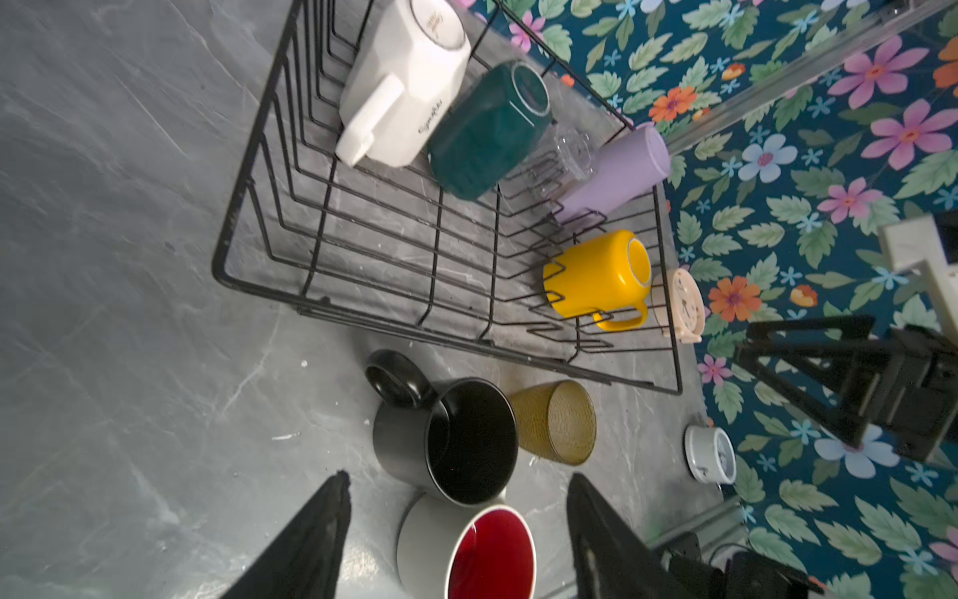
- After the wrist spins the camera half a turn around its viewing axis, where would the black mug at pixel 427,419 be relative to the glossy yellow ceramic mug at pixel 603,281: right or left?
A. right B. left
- A. right
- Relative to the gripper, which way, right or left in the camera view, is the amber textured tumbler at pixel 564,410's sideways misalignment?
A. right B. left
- A. right
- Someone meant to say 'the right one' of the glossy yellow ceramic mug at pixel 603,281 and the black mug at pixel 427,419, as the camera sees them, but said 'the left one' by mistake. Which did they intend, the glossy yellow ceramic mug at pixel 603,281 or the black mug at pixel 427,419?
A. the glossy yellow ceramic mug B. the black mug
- A. the glossy yellow ceramic mug
